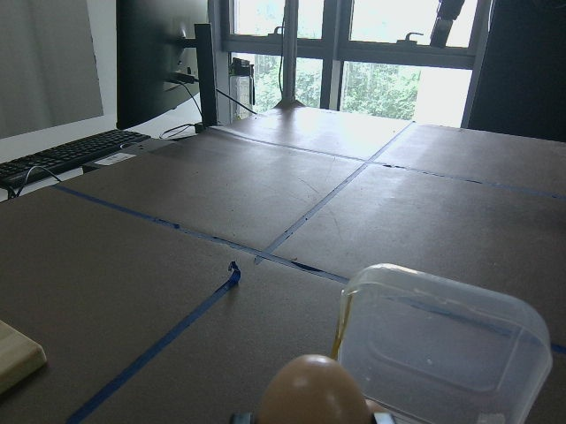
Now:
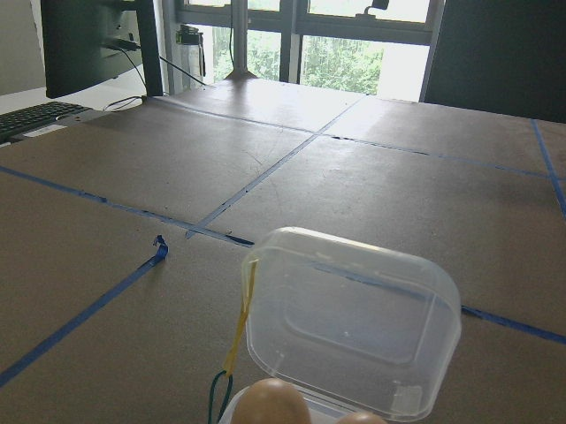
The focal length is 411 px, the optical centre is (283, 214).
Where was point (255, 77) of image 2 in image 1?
[302, 105]
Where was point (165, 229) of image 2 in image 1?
[235, 254]
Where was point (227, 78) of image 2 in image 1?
[276, 106]
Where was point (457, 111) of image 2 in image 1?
[507, 138]
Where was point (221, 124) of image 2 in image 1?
[276, 153]
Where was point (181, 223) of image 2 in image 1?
[249, 249]
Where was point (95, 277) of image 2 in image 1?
[178, 299]
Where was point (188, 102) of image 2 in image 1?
[243, 132]
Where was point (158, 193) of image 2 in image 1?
[225, 220]
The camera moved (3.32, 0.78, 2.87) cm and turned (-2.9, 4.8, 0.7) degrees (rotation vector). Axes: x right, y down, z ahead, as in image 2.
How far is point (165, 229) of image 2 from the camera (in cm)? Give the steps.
Match in image 1: (235, 254)
Lens distortion: small
Corrected for the turn = (235, 254) rotated by (2.9, -4.8, -0.7) degrees = (200, 234)
Disparity in x = 200 - 165 = 35 px
Pixels from centre = 200 - 283 = -83 px
Depth = (focal length * move right - pixels from centre * move ahead) / disparity = (411 * 3.32 - (-83) * 2.87) / 35 = (1364.52 - (-238.21)) / 35 = 1602.73 / 35 = 45.8 cm
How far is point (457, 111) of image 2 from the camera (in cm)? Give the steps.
Match in image 1: (507, 138)
Lens distortion: small
Corrected for the turn = (507, 138) rotated by (2.9, -4.8, -0.7) degrees = (465, 117)
Disparity in x = 465 - 457 = 8 px, too small to triangulate
Estimated depth ~ 101.2 cm
